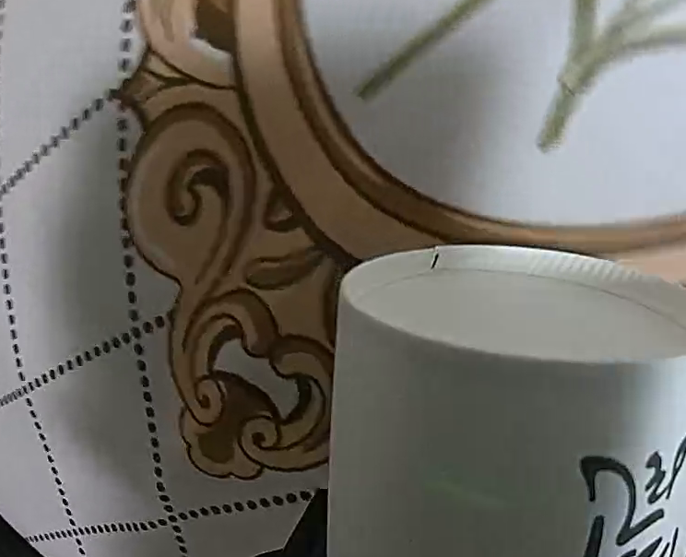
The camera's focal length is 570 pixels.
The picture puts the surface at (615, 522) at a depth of 59 mm.
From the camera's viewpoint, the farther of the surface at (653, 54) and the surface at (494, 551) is the surface at (653, 54).
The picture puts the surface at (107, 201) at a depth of 154 mm.
